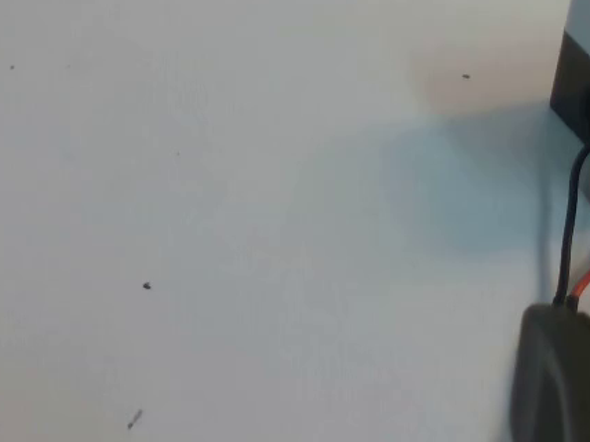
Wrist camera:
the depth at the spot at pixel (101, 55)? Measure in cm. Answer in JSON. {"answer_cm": 39.9}
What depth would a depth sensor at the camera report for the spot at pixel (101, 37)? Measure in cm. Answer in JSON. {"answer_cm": 41.1}
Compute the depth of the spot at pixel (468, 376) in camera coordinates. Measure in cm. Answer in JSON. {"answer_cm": 25.9}
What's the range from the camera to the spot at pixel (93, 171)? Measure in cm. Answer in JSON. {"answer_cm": 33.7}
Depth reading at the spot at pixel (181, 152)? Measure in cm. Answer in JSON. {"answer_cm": 34.3}
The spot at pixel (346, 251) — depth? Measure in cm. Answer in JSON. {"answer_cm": 29.9}
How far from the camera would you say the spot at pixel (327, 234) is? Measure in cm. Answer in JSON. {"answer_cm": 30.5}
